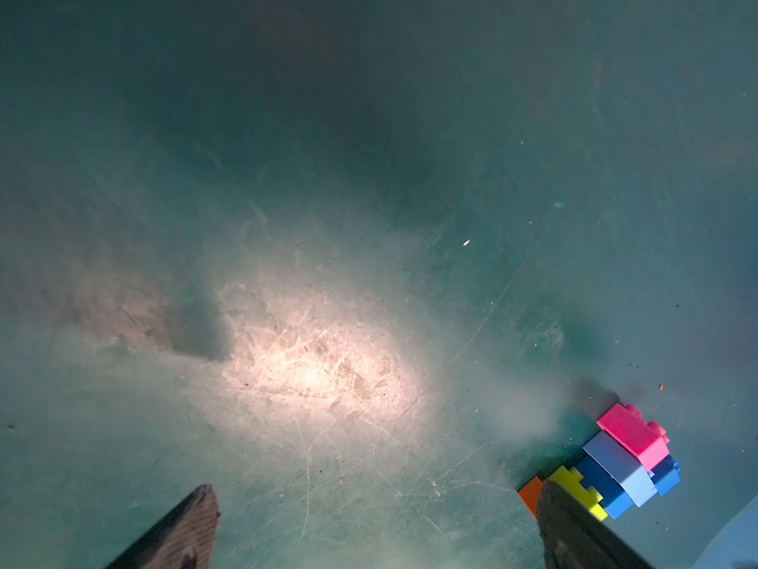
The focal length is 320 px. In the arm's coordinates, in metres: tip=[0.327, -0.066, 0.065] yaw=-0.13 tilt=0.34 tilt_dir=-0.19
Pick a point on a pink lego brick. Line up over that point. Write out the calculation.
Pink lego brick: pixel (641, 436)
Where the gripper would land: (339, 368)
Error right in the picture ≈ 0.199 m
Error up in the picture ≈ -0.092 m
Picture right, in the arm's axes = (cos(yaw), sin(yaw)) = (cos(-0.13), sin(-0.13)) = (0.992, -0.130)
Picture up, in the arm's axes = (-sin(yaw), cos(yaw)) = (0.130, 0.992)
Move = error right × picture right + error up × picture up = 0.199 × (0.992, -0.130) + (-0.092) × (0.130, 0.992) = (0.185, -0.117) m
Target = tip + move = (0.327, -0.066) + (0.185, -0.117) = (0.512, -0.183) m
Distance to move = √(0.185² + (-0.117)²) = 0.219 m
Lined up before the move (within 0.02 m)? 0.219 ≥ 0.02, so no
